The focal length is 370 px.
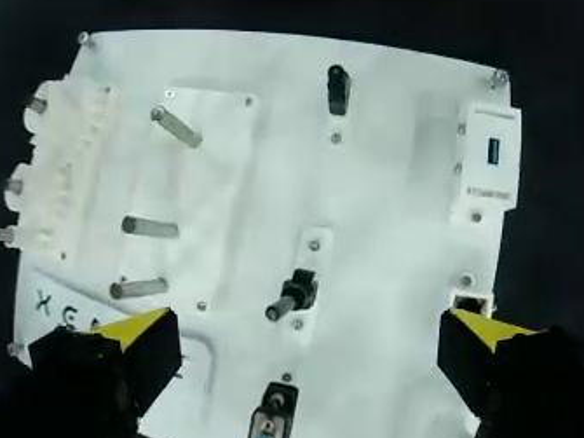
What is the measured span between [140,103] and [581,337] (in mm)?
296

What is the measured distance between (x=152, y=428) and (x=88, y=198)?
14.2cm

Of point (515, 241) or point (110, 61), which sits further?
point (110, 61)

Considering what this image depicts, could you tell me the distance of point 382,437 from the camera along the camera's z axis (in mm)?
159

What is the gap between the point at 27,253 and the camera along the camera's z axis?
0.208 metres

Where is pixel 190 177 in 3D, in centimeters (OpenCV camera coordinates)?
(-5.3, -2.1, 18.9)

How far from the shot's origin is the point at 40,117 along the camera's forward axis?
6.99 inches

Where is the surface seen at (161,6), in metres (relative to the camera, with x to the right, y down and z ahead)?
(-0.097, -0.148, 0.219)

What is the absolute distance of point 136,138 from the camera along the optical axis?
19.9 cm

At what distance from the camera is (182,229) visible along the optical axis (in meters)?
0.187

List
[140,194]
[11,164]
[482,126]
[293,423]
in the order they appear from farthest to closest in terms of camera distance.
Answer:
[11,164] > [140,194] > [293,423] > [482,126]

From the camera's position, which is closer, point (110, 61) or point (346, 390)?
point (346, 390)

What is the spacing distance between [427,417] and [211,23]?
0.251 metres

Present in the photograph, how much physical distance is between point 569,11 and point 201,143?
0.841 ft

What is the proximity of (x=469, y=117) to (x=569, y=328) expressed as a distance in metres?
0.134

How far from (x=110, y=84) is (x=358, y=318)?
0.202m

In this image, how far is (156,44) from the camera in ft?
0.675

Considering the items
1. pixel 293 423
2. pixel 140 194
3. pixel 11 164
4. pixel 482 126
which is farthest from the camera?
pixel 11 164

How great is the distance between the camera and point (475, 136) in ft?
0.482

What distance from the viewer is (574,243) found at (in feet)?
0.532

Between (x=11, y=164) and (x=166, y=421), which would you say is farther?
(x=11, y=164)

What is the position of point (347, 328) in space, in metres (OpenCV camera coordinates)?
(0.026, 0.052, 0.168)

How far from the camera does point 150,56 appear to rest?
20.5cm
